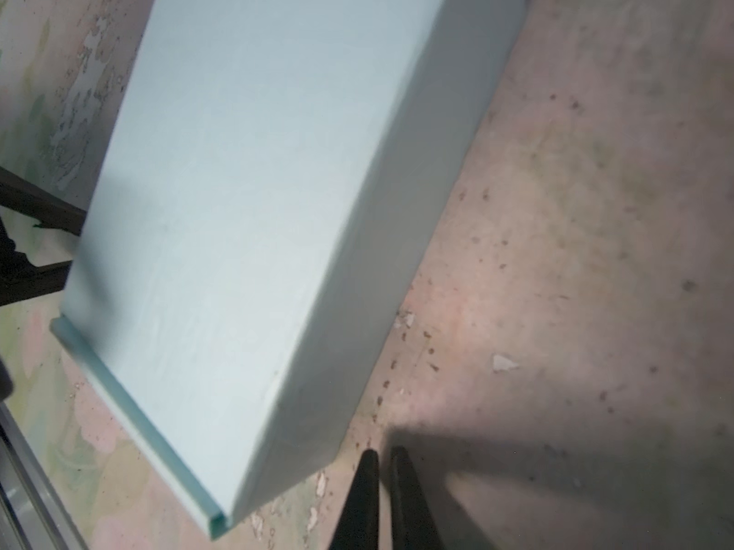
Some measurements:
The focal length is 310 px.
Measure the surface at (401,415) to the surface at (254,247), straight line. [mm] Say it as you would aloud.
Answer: sixty-four millimetres
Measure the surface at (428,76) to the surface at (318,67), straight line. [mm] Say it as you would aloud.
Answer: twenty-seven millimetres
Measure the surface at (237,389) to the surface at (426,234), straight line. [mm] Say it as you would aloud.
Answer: sixty-six millimetres
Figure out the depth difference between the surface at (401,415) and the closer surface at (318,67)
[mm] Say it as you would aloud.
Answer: twenty millimetres
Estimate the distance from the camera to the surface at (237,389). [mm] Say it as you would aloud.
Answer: seventy-seven millimetres
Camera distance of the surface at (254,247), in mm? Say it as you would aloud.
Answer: eighty millimetres
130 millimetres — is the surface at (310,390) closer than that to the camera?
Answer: yes
